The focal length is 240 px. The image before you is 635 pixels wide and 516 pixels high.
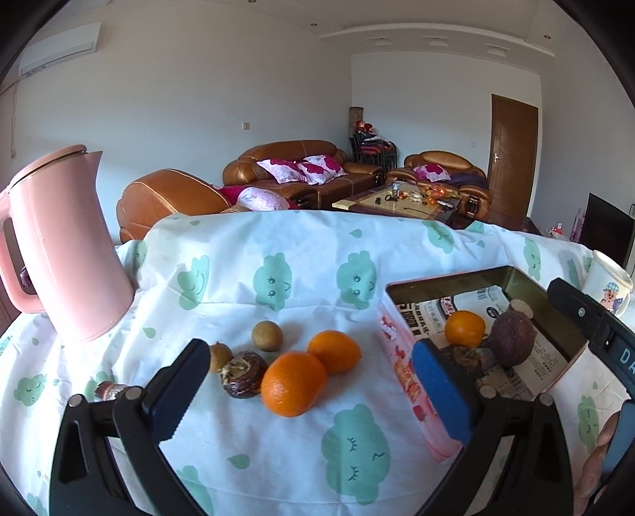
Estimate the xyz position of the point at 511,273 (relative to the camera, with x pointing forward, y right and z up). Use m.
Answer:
(0.228, 0.252, -0.003)

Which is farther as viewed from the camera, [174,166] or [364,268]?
[174,166]

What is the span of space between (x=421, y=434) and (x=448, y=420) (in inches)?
3.60

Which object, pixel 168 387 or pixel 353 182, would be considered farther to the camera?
pixel 353 182

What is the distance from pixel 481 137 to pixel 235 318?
449.9cm

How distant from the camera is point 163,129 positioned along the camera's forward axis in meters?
1.655

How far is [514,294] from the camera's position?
226mm

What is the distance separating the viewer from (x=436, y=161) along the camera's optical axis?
3.167 meters

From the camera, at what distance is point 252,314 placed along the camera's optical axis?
0.238 m

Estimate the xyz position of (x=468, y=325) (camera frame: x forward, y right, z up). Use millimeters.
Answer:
(173, 135, -46)

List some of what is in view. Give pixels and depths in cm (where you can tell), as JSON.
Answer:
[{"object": "pink tin box", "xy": [401, 369], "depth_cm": 16.2}, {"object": "pink kettle", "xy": [64, 246]}, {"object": "dark dried fruit", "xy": [243, 373], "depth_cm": 15.3}, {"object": "cloud-print tablecloth", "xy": [277, 254], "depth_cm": 27.6}]

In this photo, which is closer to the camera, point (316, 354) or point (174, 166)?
point (316, 354)

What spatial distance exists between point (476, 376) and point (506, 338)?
0.042 m

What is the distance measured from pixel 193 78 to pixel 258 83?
88.5 centimetres

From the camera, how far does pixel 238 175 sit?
223.5 cm

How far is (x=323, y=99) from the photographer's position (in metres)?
3.184

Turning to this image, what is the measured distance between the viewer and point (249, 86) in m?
2.169

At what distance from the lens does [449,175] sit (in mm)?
2944
